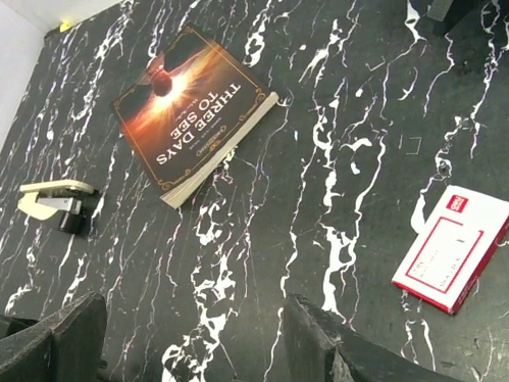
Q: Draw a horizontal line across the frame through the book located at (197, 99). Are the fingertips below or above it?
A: below
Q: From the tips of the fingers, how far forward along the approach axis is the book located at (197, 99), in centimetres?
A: 33.9
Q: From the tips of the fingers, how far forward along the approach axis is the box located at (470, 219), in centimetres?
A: 9.5
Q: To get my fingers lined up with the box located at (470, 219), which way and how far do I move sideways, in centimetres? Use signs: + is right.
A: +15.9
